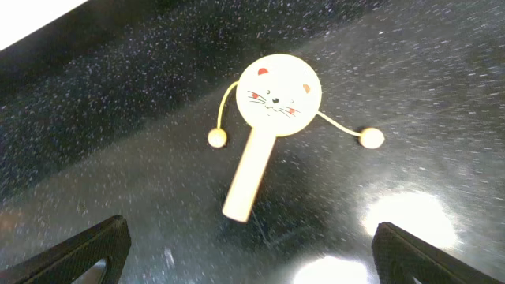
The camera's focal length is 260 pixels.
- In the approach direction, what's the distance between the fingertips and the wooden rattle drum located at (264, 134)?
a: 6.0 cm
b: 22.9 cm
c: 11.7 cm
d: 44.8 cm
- a
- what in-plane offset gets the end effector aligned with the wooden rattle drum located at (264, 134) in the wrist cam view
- 0.6 cm right; 0.9 cm up
